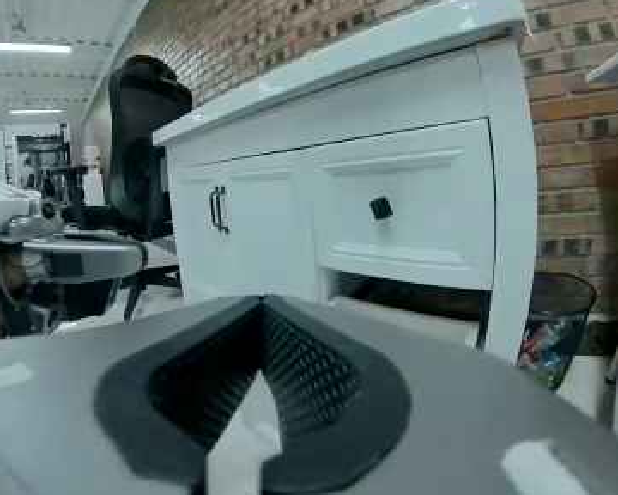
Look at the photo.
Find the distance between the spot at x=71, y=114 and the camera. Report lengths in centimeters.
It's roughly 306.5 centimeters from the lens.
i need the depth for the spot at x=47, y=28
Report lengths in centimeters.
Somewhere near 152.9 centimeters.
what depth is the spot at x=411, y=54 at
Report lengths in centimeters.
26.5 centimeters from the camera.
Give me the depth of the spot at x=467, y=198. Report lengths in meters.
Somewhere near 0.308 meters.
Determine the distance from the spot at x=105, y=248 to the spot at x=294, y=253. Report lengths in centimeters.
Estimated: 38.6 centimeters.
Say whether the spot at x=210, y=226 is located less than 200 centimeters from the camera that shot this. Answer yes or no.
Yes
